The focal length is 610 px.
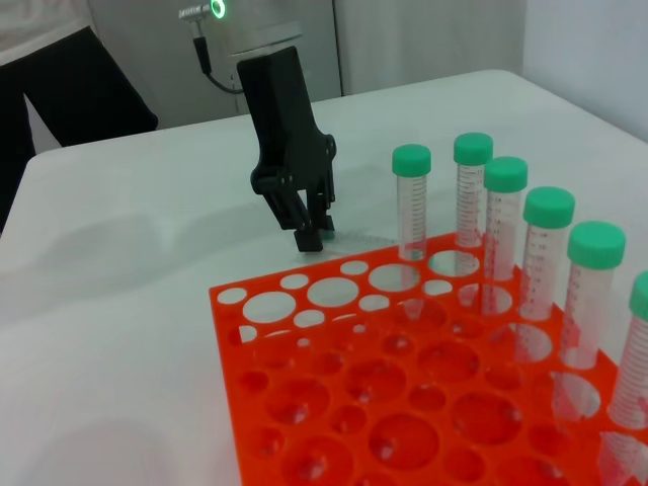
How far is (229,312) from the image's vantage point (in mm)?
367

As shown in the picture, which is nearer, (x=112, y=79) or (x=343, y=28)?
(x=112, y=79)

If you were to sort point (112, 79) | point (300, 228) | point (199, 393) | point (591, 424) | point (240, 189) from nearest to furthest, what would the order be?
point (591, 424) → point (199, 393) → point (300, 228) → point (240, 189) → point (112, 79)

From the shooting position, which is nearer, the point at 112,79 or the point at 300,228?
the point at 300,228

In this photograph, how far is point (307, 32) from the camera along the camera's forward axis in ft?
6.618

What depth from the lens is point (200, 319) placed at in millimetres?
438

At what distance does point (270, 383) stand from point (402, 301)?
94 mm

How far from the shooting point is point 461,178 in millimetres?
372

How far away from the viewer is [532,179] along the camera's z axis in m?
0.577

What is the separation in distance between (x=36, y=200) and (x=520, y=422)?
0.520 m

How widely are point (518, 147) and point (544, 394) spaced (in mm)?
394

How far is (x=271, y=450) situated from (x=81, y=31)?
1.273 m

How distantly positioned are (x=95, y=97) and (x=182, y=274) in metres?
1.033

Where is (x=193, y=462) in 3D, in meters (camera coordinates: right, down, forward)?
(-0.074, 0.118, 0.336)

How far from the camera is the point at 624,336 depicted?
15.62 inches

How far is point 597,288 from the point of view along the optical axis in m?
0.267

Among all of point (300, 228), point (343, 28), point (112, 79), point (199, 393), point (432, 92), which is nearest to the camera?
point (199, 393)

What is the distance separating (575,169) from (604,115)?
0.484ft

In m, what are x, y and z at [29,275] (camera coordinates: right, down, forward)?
(-0.243, 0.025, 0.501)

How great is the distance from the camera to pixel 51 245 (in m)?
0.539

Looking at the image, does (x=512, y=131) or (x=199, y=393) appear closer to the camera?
(x=199, y=393)

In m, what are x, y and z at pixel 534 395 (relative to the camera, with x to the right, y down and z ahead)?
(0.097, 0.072, 0.294)

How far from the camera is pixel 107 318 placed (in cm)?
44.7
